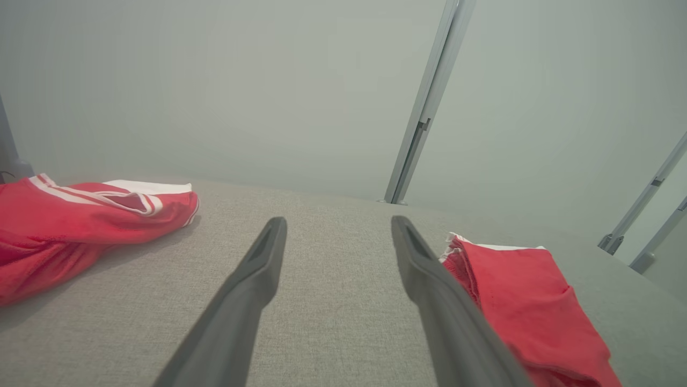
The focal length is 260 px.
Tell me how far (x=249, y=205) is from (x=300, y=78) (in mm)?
366

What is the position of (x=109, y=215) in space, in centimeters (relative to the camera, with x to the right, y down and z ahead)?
(-20.3, 2.4, 22.7)

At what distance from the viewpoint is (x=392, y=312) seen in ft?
0.83

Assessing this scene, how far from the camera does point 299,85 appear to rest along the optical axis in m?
0.62

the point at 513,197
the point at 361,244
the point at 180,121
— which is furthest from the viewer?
the point at 513,197

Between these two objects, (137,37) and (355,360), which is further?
(137,37)

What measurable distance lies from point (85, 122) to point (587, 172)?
1.45 meters

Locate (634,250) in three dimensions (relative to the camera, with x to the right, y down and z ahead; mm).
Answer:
(1163, 245, 1000)

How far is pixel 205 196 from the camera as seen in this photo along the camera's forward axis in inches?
15.01

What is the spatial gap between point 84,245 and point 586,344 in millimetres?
431

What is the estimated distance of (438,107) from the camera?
0.72 metres

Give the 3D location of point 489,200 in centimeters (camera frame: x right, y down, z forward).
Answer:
(48.5, 4.1, 87.7)

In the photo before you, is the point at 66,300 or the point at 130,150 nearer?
the point at 66,300

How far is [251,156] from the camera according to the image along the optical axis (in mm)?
677

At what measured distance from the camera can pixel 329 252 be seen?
313 mm

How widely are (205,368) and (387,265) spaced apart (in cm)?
27.8

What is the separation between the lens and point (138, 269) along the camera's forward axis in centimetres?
23.8

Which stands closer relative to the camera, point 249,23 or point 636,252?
point 249,23

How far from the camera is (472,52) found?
66.3 cm

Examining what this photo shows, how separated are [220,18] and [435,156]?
2.054ft

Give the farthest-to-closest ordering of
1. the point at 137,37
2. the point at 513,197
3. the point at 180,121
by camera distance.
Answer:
the point at 513,197 → the point at 180,121 → the point at 137,37

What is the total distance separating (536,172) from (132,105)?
44.74 inches

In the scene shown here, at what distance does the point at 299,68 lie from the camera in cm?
60.8
